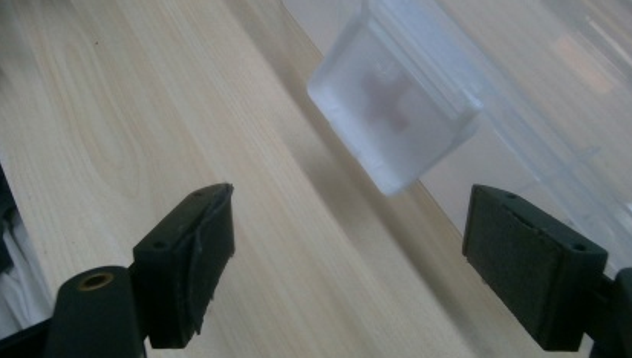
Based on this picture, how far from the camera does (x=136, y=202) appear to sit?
19.9cm

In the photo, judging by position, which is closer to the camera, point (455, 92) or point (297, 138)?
point (455, 92)

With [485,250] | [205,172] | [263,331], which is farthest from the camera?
[205,172]

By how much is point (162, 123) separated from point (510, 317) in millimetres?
237

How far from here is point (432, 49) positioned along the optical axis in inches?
4.38

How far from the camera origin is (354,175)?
0.672 ft

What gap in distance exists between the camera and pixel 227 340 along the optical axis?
17.8 centimetres

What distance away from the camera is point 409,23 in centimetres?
11.5

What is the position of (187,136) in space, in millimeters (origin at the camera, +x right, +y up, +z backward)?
(-82, 27, -212)

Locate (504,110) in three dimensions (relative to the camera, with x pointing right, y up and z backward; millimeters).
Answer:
(123, 45, -217)

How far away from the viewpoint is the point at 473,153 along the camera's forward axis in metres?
0.208

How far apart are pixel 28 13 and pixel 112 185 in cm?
15.4

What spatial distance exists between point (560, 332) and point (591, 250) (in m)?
0.019

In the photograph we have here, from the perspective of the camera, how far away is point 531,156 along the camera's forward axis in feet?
0.682

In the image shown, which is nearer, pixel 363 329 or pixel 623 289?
pixel 623 289

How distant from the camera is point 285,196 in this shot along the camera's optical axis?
201 mm

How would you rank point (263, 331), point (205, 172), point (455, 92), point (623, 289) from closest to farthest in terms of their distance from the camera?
point (623, 289)
point (455, 92)
point (263, 331)
point (205, 172)

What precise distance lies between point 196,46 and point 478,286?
23.6cm

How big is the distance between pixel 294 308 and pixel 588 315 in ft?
0.462

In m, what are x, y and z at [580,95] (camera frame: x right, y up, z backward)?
(0.177, 0.056, -0.220)

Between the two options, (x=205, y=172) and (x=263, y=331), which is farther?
(x=205, y=172)

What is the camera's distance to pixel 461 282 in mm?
187
